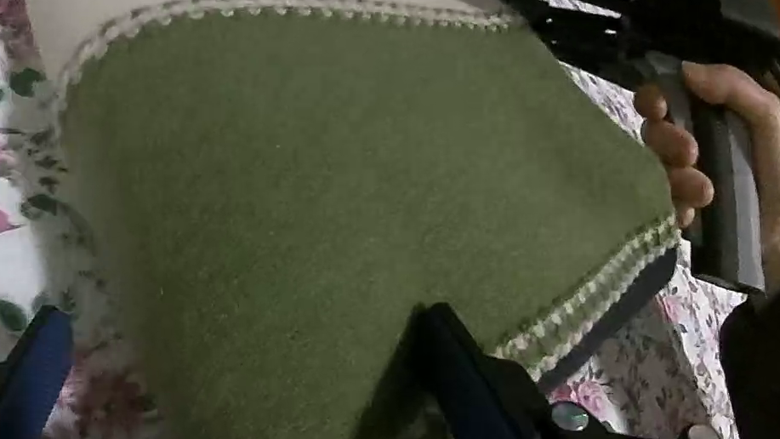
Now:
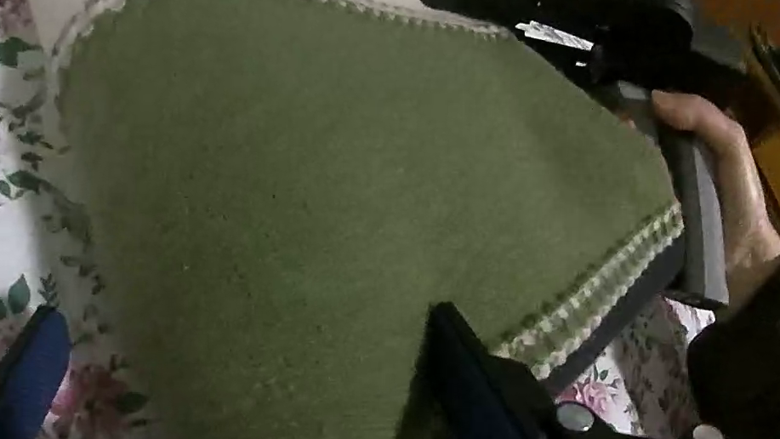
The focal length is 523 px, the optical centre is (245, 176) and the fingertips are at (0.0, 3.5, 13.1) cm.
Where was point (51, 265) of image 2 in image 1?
[70, 278]
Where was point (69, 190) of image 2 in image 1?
[81, 209]
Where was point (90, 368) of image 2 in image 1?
[108, 373]
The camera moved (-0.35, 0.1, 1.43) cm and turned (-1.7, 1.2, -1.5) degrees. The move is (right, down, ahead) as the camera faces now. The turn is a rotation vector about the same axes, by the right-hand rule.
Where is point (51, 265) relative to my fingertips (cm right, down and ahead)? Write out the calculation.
In image 1: (70, 278)
Lens distortion: small
Without the rotation = (70, 278) rotated by (1.7, -1.2, 1.5) degrees = (56, 258)
Parallax in y = 258 - 265 = -7 px, too small to triangulate
Depth by eye: about 14.1 cm
Right of the camera: about -5.6 cm
Down from the camera: about 2.5 cm
From the fingertips = (right, down, depth) - fingertips = (-5.6, 2.5, 14.1) - (0.0, 3.5, 13.1) = (-5.6, -1.0, 1.0) cm
Between the fingers? no
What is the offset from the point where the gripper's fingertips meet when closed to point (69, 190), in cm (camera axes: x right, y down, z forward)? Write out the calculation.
In image 1: (81, 209)
Lens distortion: small
Without the rotation = (81, 209) rotated by (1.7, -1.2, 1.5) degrees = (69, 189)
Parallax in y = 189 - 190 = -1 px, too small to triangulate
Depth by eye: about 15.7 cm
Right of the camera: about -5.5 cm
Down from the camera: about 0.4 cm
From the fingertips = (right, down, depth) - fingertips = (-5.5, 0.4, 15.7) - (0.0, 3.5, 13.1) = (-5.5, -3.1, 2.6) cm
Between the fingers? no
